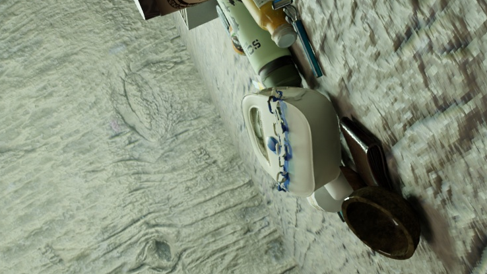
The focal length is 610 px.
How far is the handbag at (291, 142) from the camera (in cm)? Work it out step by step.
Edge pixels: (295, 87), (295, 195)
Physical size across the view: about 19.2 cm
Size in the image = 195 - 87 = 108 px
Distance from the camera = focal length * physical size / size in the image = 610 * 19.2 / 108 = 108.4 cm
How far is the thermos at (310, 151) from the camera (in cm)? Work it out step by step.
Edge pixels: (314, 91), (334, 199)
Physical size across the view: about 20.6 cm
Size in the image = sqrt((334 - 314)^2 + (199 - 91)^2) = 110 px
Distance from the camera = focal length * physical size / size in the image = 610 * 20.6 / 110 = 114.2 cm
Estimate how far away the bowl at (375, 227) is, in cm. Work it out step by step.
Edge pixels: (353, 192), (414, 253)
Physical size across the view: about 12.5 cm
Size in the image = sqrt((414 - 353)^2 + (253 - 192)^2) = 86 px
Distance from the camera = focal length * physical size / size in the image = 610 * 12.5 / 86 = 88.7 cm
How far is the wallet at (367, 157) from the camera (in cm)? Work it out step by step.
Edge pixels: (342, 117), (392, 189)
Physical size across the view: about 13.5 cm
Size in the image = sqrt((392 - 342)^2 + (189 - 117)^2) = 88 px
Distance from the camera = focal length * physical size / size in the image = 610 * 13.5 / 88 = 93.6 cm
